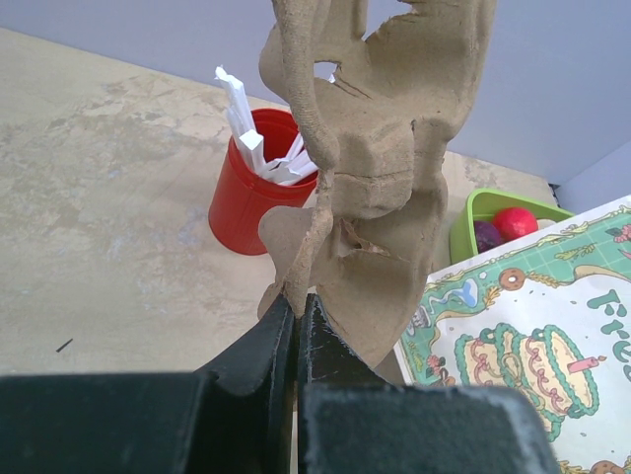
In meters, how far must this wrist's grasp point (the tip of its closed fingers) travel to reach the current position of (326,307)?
0.049

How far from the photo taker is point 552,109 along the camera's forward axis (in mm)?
708

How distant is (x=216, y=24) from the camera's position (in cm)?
53.8

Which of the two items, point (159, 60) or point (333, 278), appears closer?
point (333, 278)

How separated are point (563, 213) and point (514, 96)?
0.750 ft

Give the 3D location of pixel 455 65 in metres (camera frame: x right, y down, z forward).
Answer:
(0.052, -0.068, 0.148)

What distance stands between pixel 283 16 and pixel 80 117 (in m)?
0.527

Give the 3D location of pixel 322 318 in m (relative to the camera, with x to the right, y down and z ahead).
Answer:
(0.000, 0.023, 0.115)

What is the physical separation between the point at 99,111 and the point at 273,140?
0.849 feet

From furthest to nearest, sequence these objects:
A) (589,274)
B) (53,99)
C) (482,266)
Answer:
1. (53,99)
2. (482,266)
3. (589,274)

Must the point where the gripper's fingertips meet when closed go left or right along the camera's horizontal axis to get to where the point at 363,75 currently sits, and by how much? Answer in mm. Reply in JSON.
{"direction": "right", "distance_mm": 25}

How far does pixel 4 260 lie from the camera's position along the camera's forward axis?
389 mm

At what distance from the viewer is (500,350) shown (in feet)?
1.036

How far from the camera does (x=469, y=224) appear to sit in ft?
1.883

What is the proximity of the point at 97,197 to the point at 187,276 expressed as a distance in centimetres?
14.5

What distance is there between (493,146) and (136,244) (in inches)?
27.19

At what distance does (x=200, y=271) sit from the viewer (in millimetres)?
464

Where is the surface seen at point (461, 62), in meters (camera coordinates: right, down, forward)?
(0.054, -0.068, 0.147)

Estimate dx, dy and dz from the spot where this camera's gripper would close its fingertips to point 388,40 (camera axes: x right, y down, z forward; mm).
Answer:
(35, -103, 4)

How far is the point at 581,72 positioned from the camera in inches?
25.29

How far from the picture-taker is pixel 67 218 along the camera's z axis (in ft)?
1.419

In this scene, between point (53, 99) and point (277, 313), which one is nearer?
point (277, 313)

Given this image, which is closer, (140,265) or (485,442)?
(485,442)

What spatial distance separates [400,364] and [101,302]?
31.5cm

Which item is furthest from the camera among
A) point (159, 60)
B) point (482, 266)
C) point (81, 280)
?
point (159, 60)

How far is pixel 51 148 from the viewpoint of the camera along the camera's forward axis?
1.524ft

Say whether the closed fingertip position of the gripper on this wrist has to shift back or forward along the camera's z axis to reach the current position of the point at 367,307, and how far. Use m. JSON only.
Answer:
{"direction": "forward", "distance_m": 0.054}
